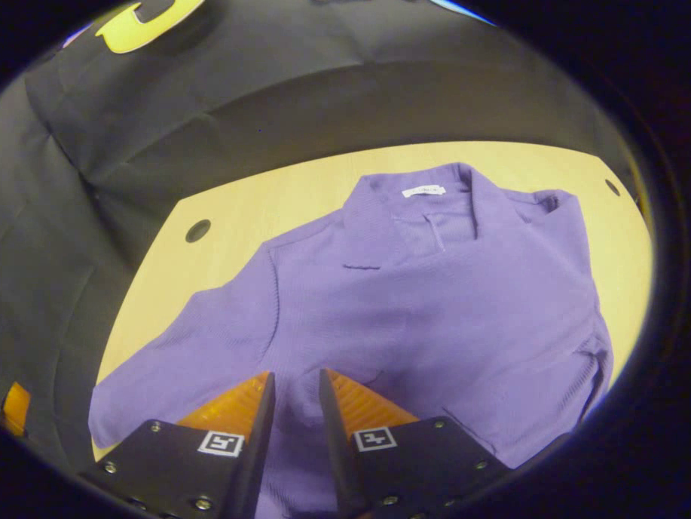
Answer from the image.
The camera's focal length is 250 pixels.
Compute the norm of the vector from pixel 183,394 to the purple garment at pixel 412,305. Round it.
24cm.

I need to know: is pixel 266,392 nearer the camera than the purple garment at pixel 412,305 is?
Yep.

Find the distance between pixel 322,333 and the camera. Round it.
19cm.

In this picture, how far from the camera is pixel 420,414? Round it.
13cm.

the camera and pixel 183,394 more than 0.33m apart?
Nope.

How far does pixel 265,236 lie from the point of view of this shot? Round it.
29cm.

